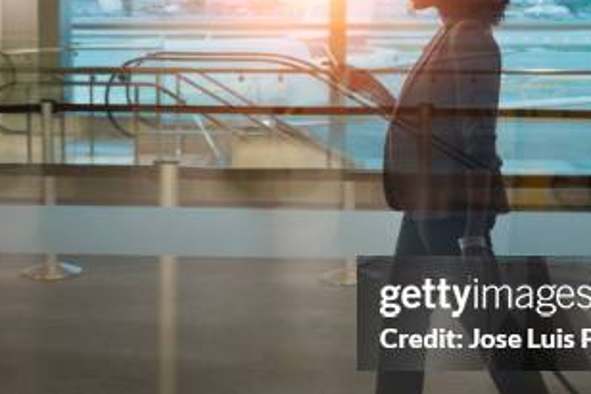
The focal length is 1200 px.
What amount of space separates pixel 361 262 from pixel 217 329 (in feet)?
1.76

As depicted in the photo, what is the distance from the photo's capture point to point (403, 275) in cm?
372

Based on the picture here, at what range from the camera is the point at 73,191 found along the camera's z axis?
11.6ft

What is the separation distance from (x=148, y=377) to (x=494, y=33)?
60.9 inches

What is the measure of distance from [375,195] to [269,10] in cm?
67

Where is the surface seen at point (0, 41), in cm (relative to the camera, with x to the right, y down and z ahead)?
(-79, -42, 322)

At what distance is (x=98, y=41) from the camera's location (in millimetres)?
3168

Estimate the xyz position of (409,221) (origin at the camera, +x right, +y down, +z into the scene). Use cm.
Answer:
(34, 7, 364)

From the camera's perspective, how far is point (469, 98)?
356 cm

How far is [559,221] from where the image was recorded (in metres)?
3.58

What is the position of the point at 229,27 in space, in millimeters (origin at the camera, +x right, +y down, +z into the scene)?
(-180, -459, 3264)

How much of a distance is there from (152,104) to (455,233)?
40.0 inches

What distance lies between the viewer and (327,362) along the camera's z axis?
3796 mm

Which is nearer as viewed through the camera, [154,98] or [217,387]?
[154,98]

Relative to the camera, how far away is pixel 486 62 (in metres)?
3.54

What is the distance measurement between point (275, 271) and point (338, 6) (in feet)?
2.81

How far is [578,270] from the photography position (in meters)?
3.69

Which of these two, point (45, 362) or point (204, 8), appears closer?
point (204, 8)

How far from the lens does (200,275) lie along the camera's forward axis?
12.4 feet

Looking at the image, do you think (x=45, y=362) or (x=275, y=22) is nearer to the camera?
(x=275, y=22)

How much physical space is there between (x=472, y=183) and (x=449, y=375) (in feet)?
2.06
